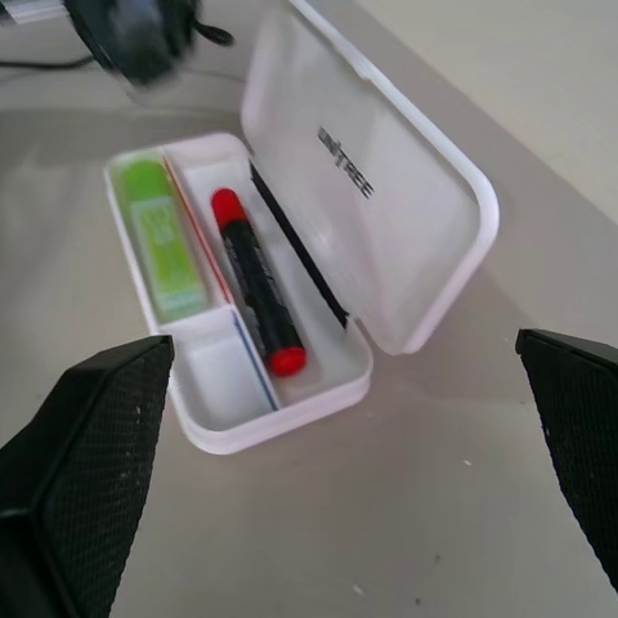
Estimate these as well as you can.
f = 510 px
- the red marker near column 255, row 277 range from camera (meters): 0.245
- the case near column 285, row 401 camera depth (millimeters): 223
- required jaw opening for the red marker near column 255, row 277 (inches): 0.6
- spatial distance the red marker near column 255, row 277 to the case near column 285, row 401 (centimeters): 6.2
